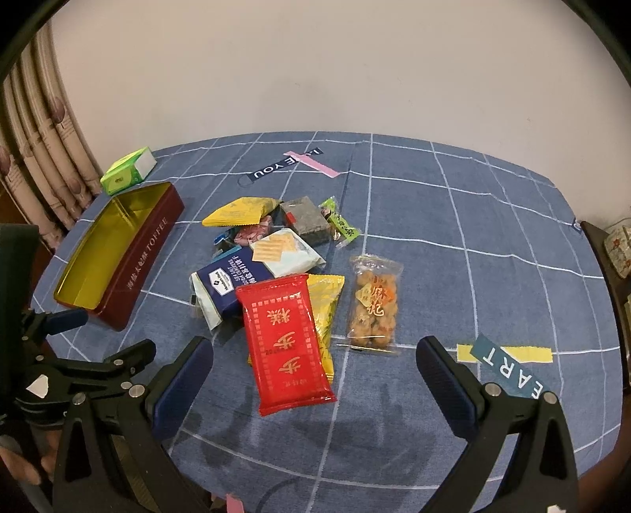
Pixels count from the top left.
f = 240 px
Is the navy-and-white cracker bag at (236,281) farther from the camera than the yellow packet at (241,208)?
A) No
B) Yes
A) No
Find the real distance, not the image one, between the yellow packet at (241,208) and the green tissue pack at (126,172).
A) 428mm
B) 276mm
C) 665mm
A) 428mm
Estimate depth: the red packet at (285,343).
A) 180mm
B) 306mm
A) 180mm
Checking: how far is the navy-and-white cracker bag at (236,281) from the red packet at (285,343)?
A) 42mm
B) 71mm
B) 71mm
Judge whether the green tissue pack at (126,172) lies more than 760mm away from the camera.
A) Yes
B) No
B) No
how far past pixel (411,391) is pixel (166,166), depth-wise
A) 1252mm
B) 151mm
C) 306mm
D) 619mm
C) 306mm
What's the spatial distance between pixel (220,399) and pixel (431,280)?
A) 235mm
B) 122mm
A) 235mm
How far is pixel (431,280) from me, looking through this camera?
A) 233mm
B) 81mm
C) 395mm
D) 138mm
A) 233mm
